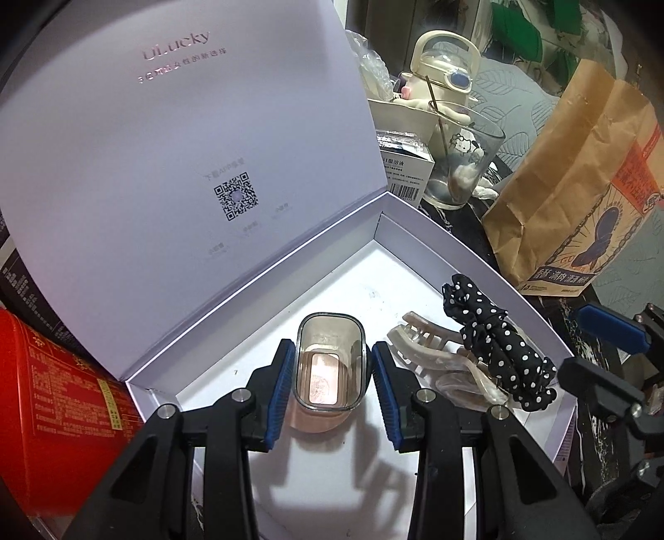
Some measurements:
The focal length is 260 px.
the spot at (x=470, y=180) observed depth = 23.2cm.
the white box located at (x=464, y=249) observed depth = 16.3cm.
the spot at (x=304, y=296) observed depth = 19.1cm.
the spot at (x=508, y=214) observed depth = 20.3cm.
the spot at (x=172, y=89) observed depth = 7.2cm.
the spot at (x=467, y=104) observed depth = 23.3cm.
